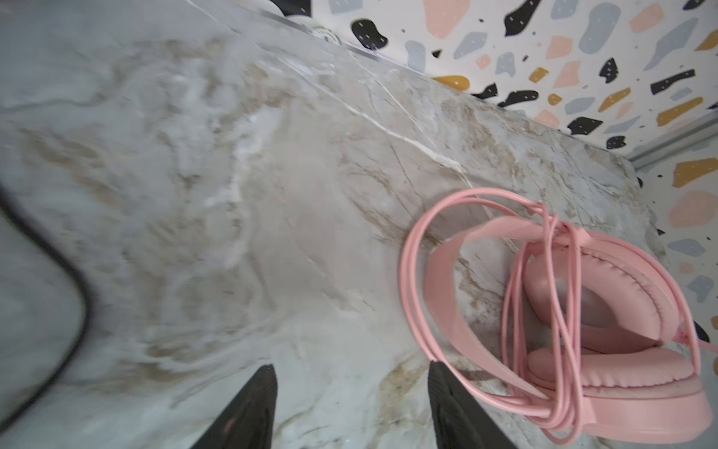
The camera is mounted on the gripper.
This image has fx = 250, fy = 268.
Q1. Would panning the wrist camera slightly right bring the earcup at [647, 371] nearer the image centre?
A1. yes

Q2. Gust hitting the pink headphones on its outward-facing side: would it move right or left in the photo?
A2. left

